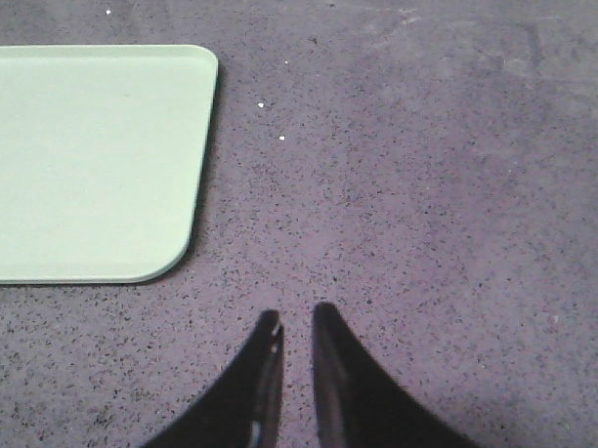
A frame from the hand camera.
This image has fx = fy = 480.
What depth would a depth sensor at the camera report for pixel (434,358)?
11.3 inches
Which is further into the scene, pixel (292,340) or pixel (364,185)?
pixel (364,185)
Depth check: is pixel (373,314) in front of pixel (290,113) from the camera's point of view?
yes
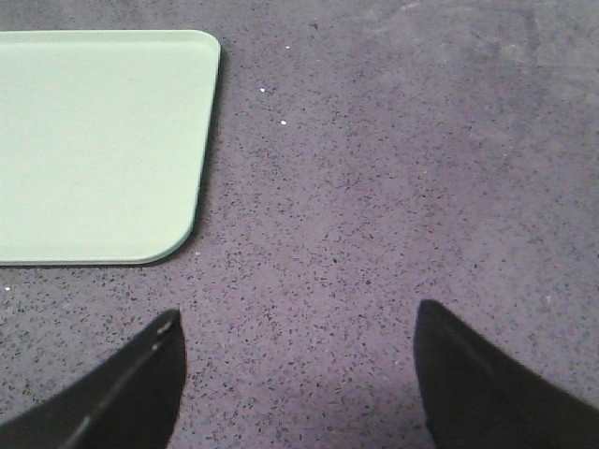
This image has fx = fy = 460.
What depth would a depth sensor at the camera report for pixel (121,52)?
17.9 inches
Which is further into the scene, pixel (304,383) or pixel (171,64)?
pixel (171,64)
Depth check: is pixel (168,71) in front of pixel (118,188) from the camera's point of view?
no
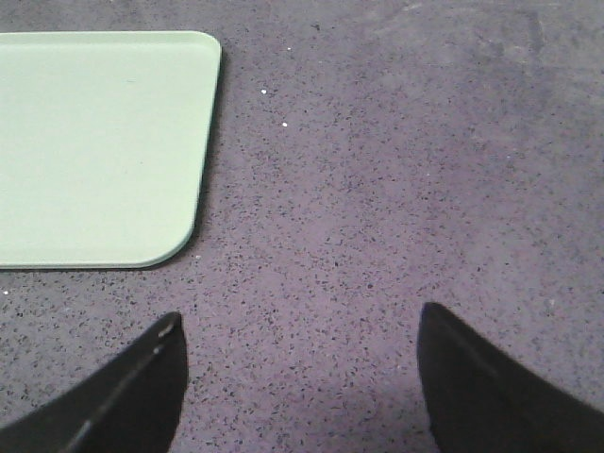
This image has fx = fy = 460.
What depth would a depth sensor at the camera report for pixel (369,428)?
10.0 inches
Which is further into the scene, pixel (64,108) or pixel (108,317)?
pixel (64,108)
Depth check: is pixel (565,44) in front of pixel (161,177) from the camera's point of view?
no
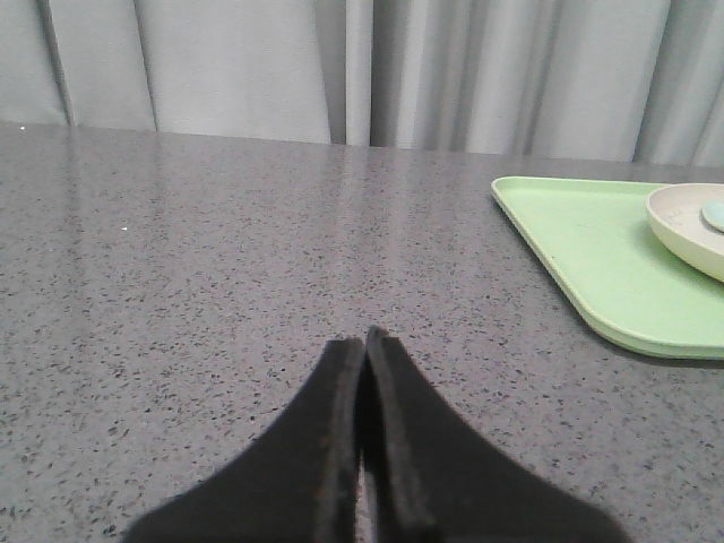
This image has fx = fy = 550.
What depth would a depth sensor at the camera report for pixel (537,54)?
24.2 inches
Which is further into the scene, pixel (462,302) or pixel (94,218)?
pixel (94,218)
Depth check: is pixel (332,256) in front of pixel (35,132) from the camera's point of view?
yes
